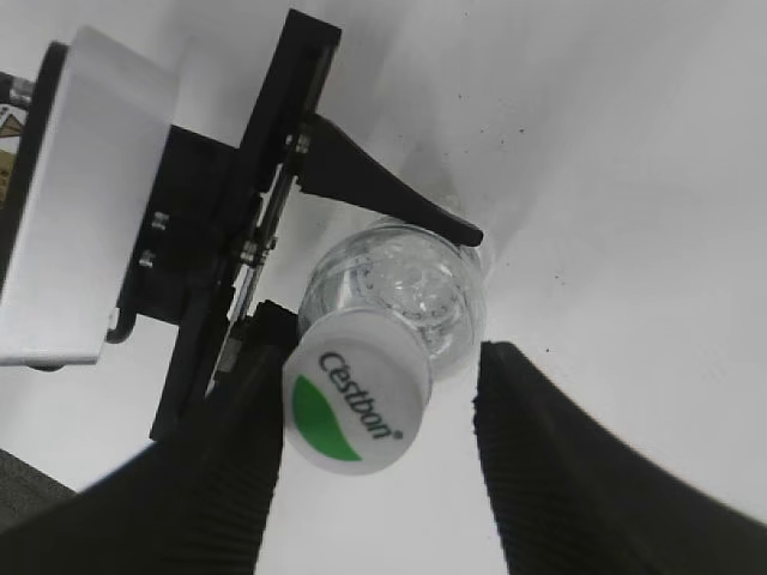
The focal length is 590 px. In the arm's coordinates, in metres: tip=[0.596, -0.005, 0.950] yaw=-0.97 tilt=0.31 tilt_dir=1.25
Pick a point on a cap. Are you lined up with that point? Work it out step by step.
Cap: at (356, 407)
Where the gripper would land: (380, 388)
Offset right in the picture ≈ -0.003 m
Offset up in the picture ≈ -0.001 m
Picture right, in the arm's axes = (cos(yaw), sin(yaw)) = (cos(-0.97), sin(-0.97)) = (0.565, -0.825)
Picture up, in the arm's axes = (-sin(yaw), cos(yaw)) = (0.825, 0.565)
Move = offset right × picture right + offset up × picture up = -0.003 × (0.565, -0.825) + (-0.001) × (0.825, 0.565) = (-0.003, 0.002) m
New position = tip + move = (0.596, -0.005) + (-0.003, 0.002) = (0.593, -0.003) m
Distance to move = √((-0.003)² + 0.002²) = 0.004 m
Lined up (within 0.02 m)? 0.004 < 0.02, so yes
